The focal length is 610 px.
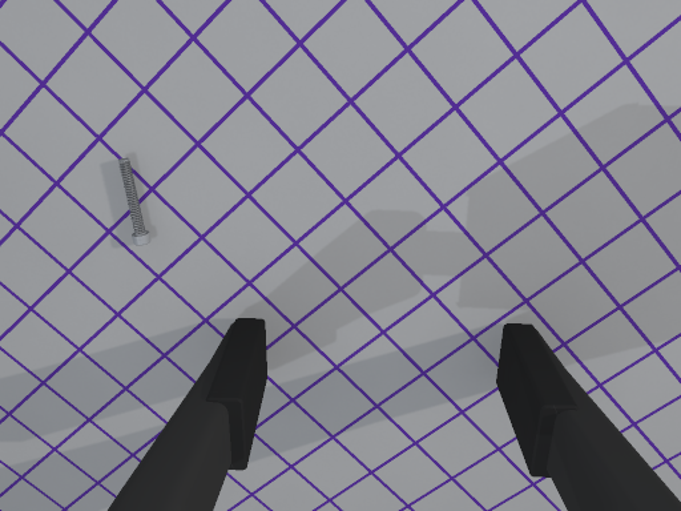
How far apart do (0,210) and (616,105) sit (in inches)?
6.36

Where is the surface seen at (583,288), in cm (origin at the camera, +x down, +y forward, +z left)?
(0.9, 16.5, -6.6)

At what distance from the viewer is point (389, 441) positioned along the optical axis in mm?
188

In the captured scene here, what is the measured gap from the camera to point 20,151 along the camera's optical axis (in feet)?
0.52

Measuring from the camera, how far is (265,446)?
19.1cm

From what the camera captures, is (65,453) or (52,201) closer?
(52,201)

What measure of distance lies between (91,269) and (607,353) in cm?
14.7

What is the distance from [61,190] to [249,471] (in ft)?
0.34

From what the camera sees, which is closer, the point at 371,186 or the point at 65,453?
the point at 371,186

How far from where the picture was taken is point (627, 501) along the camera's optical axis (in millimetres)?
109

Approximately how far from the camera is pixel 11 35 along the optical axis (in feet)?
0.48

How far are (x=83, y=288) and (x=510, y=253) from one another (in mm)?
119

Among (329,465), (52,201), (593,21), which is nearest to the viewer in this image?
(593,21)

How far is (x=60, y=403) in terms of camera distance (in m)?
0.19

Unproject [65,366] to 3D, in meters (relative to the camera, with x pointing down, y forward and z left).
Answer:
(0.034, 0.184, 0.083)

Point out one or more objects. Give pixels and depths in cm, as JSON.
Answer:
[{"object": "bolt", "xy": [133, 204], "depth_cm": 15.9}]

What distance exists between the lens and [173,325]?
0.18m

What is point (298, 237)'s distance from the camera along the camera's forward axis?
0.537 ft
